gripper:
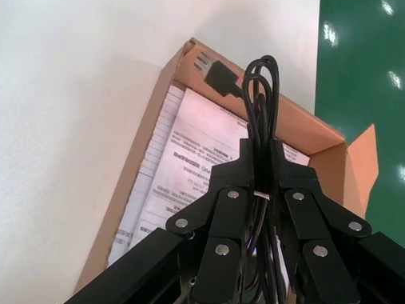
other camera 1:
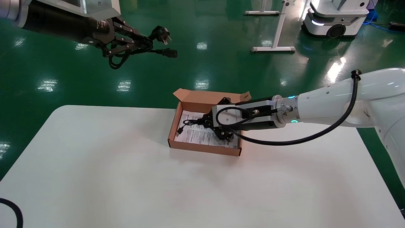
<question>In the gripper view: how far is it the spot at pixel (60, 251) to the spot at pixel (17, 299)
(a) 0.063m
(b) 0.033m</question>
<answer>b</answer>
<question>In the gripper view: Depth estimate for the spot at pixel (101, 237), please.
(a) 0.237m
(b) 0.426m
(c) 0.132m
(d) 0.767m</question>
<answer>a</answer>
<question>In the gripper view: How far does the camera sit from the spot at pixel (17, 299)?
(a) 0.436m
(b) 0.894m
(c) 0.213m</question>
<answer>c</answer>
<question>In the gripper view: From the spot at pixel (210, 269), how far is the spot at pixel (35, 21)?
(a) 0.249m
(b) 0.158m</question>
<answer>a</answer>
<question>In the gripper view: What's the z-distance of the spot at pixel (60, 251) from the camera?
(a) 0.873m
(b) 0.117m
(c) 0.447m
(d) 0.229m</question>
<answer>d</answer>
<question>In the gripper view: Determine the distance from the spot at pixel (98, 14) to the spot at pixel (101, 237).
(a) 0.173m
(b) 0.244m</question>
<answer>a</answer>
